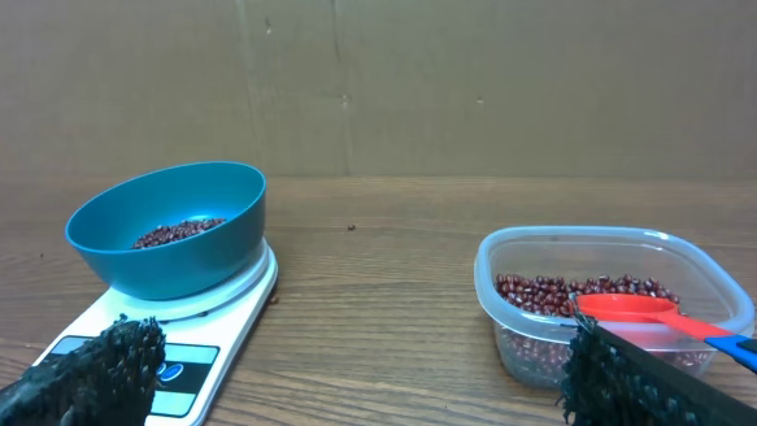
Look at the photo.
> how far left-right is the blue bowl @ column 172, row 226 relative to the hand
Maybe 0.206 metres to the left.
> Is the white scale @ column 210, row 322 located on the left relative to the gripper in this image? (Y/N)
Y
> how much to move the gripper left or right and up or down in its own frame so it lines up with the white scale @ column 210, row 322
Go 0.130 metres to the left and 0.168 metres down.
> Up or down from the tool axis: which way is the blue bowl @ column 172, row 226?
In the tool frame, pointing straight at the blue bowl @ column 172, row 226 requires the gripper to move down.
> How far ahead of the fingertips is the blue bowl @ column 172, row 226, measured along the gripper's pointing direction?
The blue bowl @ column 172, row 226: 0.307 metres.
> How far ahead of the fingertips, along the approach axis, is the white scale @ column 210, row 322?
Around 0.192 metres to go.
